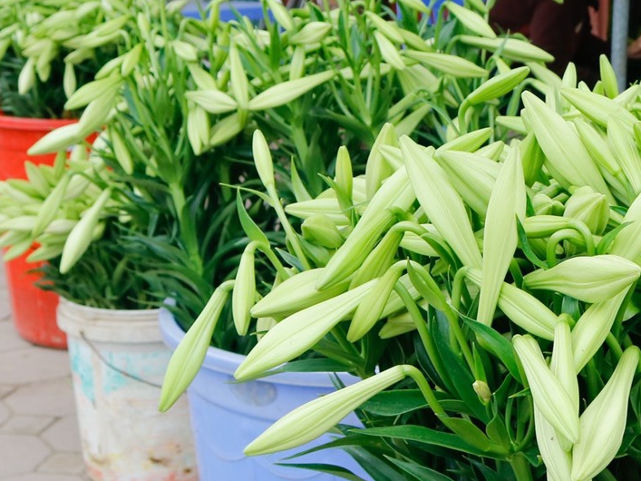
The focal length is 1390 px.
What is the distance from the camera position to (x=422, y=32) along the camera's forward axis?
7.65 feet

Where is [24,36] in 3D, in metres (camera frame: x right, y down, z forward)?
(-0.79, -0.55, 3.90)

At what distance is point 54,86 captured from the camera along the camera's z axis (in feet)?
13.8

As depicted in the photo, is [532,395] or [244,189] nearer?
[532,395]

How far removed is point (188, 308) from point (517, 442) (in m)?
1.29

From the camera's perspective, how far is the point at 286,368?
1442 millimetres

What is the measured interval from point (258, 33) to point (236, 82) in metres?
0.34

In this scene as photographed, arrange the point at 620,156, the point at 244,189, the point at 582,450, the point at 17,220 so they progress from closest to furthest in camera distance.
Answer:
the point at 582,450 < the point at 620,156 < the point at 244,189 < the point at 17,220

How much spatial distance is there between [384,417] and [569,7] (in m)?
3.08

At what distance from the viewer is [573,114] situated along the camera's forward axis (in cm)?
140

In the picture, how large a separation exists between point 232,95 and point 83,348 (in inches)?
46.6

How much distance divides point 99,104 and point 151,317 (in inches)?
28.5

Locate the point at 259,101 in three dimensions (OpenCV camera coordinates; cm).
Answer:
(-9, -20, 206)

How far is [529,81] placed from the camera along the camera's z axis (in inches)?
79.2

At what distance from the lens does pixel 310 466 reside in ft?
4.97

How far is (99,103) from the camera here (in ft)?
8.04

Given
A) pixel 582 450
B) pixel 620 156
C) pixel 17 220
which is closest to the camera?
pixel 582 450

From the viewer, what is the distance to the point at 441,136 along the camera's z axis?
86.9 inches

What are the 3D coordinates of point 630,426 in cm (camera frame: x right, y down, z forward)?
(27, 16, 118)

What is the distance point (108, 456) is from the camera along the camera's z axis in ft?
10.9

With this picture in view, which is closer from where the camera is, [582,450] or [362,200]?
[582,450]

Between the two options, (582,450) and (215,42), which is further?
(215,42)

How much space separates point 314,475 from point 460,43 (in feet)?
2.37
